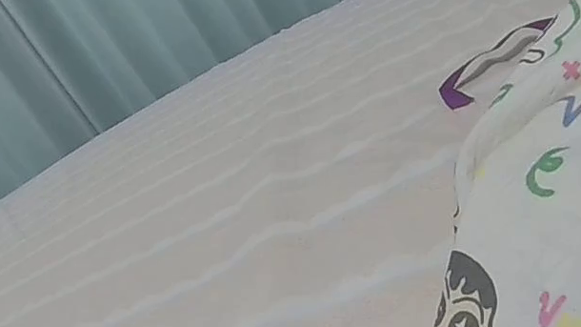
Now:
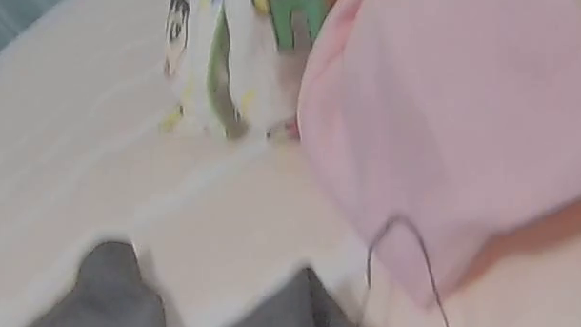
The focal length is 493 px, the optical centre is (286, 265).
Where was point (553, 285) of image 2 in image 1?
out of view
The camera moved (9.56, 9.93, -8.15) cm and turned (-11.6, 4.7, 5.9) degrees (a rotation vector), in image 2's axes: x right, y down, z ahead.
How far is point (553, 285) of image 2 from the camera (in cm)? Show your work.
Same point in image 1: out of view, so can't triangulate
Depth by eye ~ 10.7 cm
